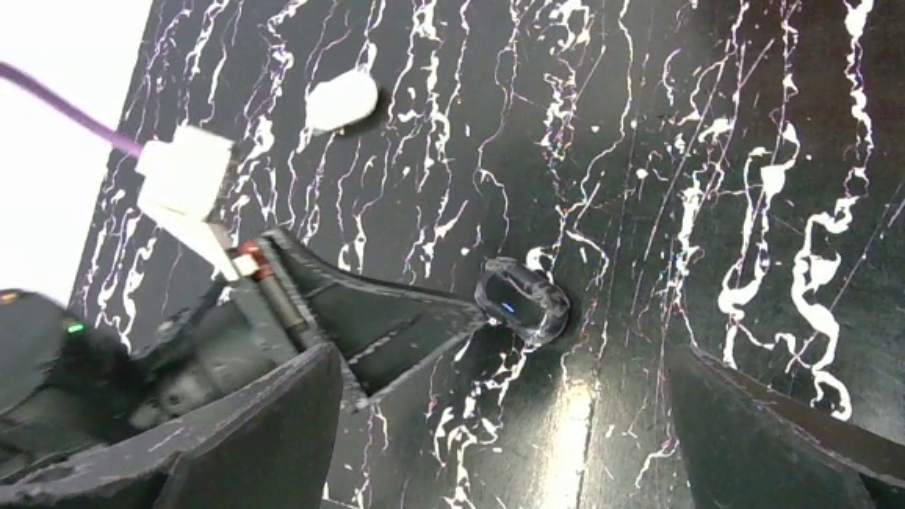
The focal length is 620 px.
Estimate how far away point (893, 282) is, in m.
0.327
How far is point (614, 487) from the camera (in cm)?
36.8
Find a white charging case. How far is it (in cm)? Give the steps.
Position in the image: (342, 99)
Edges: (330, 80), (350, 126)
Apparent span = √((350 - 330)² + (126 - 80)²) = 50 px
Actual span ≈ 4.3 cm
Distance = focal length × actual span / apparent span = 620 × 4.3 / 50 = 53.3 cm
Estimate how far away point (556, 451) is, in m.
0.388
